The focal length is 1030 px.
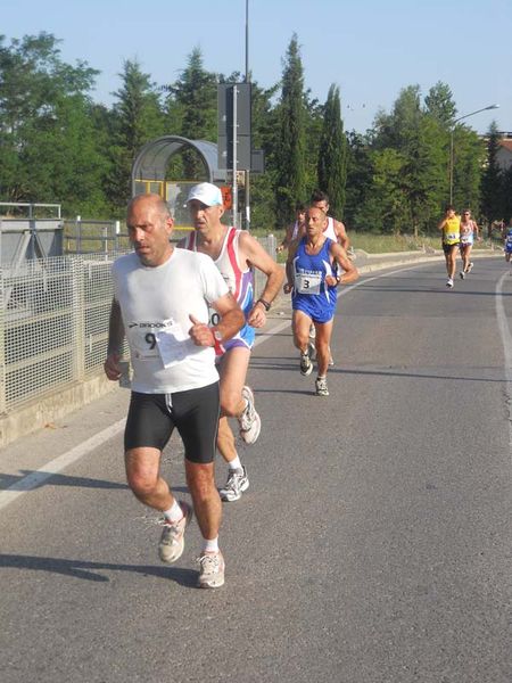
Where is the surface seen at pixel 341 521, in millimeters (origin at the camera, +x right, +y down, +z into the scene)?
(487, 1022, 5816)

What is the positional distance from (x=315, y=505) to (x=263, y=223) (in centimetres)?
7235

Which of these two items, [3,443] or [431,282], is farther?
[431,282]

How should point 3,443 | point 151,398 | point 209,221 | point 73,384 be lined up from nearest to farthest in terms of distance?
point 151,398
point 209,221
point 3,443
point 73,384

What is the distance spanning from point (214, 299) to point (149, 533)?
1.53 meters

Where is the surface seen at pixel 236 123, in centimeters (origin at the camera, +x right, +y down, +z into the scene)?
(-34, -376, 1770)

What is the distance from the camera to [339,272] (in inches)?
398

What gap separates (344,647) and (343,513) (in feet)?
6.30

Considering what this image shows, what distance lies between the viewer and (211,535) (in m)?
4.81

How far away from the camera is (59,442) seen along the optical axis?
787 cm

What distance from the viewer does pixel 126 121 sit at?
242ft

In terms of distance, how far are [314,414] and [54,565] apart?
4296mm

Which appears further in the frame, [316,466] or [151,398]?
[316,466]

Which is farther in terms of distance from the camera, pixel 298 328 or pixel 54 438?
pixel 298 328

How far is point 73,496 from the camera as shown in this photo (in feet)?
20.8

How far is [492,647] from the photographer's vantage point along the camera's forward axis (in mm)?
4090

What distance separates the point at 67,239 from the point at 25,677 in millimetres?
23443

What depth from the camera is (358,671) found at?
386 cm

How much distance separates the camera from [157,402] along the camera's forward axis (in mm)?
4715

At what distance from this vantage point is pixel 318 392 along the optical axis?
10.1 m

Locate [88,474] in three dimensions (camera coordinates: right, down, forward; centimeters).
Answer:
(-113, 89, 691)

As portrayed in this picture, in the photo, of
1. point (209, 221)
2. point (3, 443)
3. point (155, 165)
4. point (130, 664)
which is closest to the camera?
point (130, 664)

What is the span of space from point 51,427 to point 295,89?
234 ft
